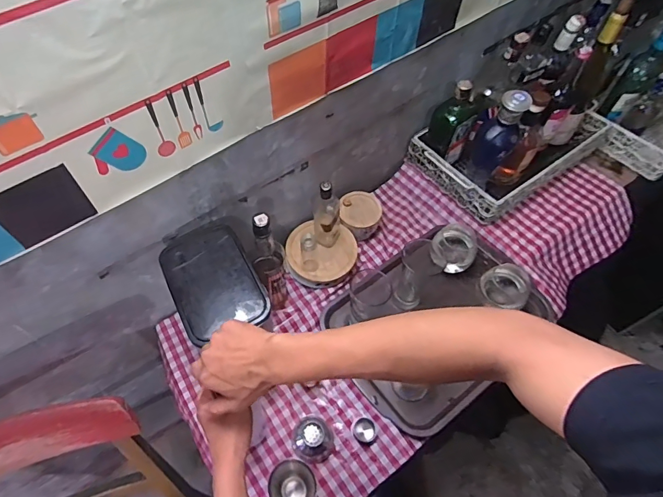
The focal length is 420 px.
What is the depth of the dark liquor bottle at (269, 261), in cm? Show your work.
Edges: (263, 212), (274, 311)
Real size ≈ 19.0 cm
Size in the image = √((274 − 263)² + (311 − 212)²) = 100 px
Depth = focal length × real size / size in the image = 420 × 19.0 / 100 = 79.8 cm
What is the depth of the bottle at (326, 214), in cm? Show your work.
Edges: (326, 181), (326, 247)
Real size ≈ 13.5 cm
Size in the image = 247 − 181 = 66 px
Depth = focal length × real size / size in the image = 420 × 13.5 / 66 = 85.9 cm
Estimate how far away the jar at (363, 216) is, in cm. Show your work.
Edges: (360, 191), (360, 241)
Real size ≈ 11.7 cm
Size in the image = 241 − 191 = 50 px
Depth = focal length × real size / size in the image = 420 × 11.7 / 50 = 98.3 cm
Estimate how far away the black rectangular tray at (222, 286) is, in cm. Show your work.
Edges: (218, 224), (257, 325)
Real size ≈ 17.7 cm
Size in the image = √((257 − 218)² + (325 − 224)²) = 108 px
Depth = focal length × real size / size in the image = 420 × 17.7 / 108 = 68.8 cm
